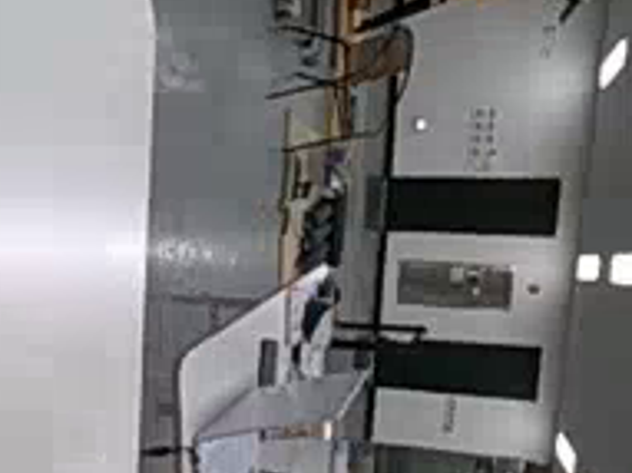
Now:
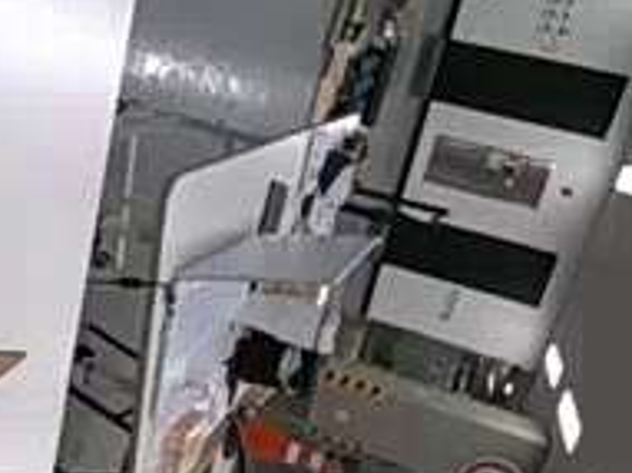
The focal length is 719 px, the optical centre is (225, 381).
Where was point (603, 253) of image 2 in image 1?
[583, 338]
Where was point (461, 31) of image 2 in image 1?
[400, 169]
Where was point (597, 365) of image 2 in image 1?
[606, 444]
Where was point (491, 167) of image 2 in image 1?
[455, 280]
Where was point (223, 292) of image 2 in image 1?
[239, 445]
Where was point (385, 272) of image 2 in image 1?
[381, 396]
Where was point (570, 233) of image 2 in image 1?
[547, 325]
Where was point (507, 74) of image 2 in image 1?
[451, 197]
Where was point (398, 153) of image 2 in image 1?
[368, 285]
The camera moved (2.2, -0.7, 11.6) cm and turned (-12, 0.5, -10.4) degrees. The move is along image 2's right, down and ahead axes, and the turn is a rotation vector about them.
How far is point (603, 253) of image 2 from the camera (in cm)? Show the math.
Match in image 1: (583, 338)
Lens distortion: small
With the camera's turn undone = (583, 338) rotated by (12, -0.5, 10.4) degrees = (600, 252)
Disparity in x = 600 - 603 = -3 px, too small to triangulate
Depth by eye ≈ 822.3 cm
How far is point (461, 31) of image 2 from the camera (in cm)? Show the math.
Match in image 1: (400, 169)
Lens distortion: small
With the camera's turn undone = (400, 169) rotated by (12, -0.5, 10.4) degrees = (461, 33)
Disparity in y = 33 - 31 = 2 px, too small to triangulate
Depth by eye ≈ 910.3 cm
